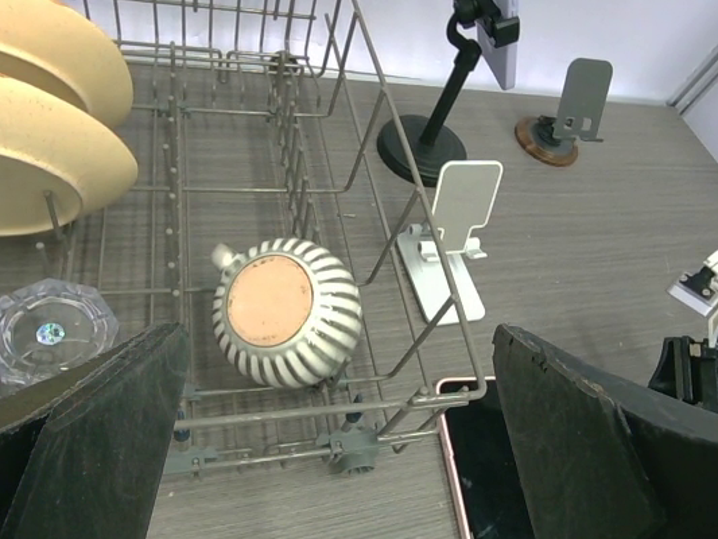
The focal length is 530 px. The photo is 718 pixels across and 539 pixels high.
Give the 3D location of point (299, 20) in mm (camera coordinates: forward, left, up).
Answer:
(612, 69, 289)

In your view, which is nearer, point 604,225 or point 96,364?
point 96,364

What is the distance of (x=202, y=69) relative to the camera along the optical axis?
62.2 cm

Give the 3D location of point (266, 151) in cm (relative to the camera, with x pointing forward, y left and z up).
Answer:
(57.8, 10.2, 12.9)

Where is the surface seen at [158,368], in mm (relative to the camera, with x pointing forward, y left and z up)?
(125, 48, -24)

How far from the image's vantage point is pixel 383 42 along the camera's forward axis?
2.317ft

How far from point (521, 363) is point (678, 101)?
100.6cm

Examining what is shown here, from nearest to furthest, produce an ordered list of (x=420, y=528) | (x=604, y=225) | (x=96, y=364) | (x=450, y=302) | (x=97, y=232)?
(x=96, y=364), (x=450, y=302), (x=420, y=528), (x=97, y=232), (x=604, y=225)

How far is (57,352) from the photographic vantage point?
28.0 cm

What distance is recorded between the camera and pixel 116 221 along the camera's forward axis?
0.48 metres

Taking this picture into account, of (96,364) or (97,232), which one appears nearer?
(96,364)

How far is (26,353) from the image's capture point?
0.27 meters

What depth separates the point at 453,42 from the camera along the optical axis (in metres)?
0.52

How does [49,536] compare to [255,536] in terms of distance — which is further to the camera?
[255,536]

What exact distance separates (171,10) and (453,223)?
0.39 meters

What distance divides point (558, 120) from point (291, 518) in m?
0.55

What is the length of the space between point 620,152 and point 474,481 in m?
0.57

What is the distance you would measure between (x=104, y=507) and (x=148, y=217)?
1.406 ft

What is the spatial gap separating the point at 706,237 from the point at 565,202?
213mm

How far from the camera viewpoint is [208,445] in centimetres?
39.2

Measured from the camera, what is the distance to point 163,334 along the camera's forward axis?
13.1cm

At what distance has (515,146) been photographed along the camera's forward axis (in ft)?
2.33

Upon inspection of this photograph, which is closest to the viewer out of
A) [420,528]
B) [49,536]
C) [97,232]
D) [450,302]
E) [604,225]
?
[49,536]
